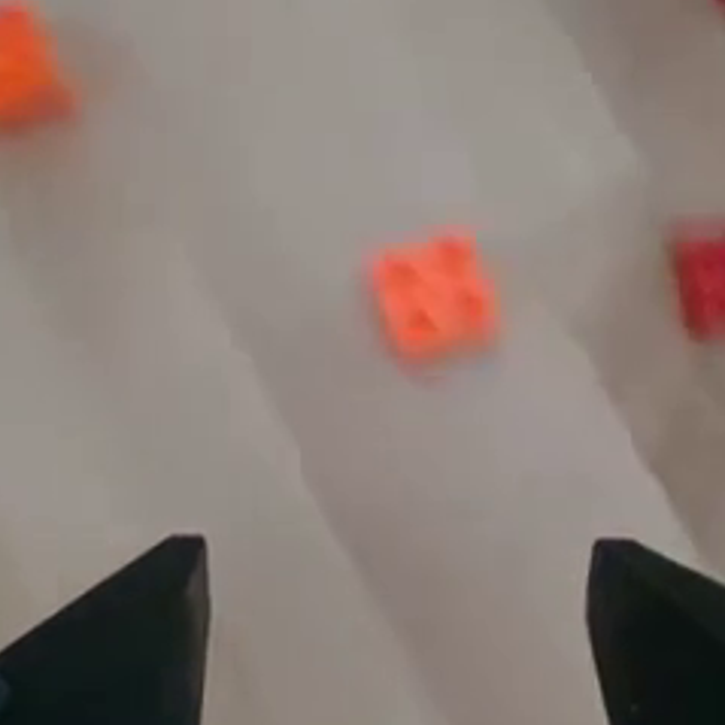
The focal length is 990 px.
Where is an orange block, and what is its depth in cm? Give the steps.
Position in the image: (432, 283)
Edges: (422, 242), (450, 351)
Size in the image = √((450 - 422)² + (351 - 242)²) = 113 px
Actual size ≈ 3.4 cm
Distance = focal length · actual size / size in the image = 990 · 3.4 / 113 = 29.8 cm
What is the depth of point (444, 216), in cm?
31.6
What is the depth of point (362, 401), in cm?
31.2
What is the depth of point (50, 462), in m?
0.32
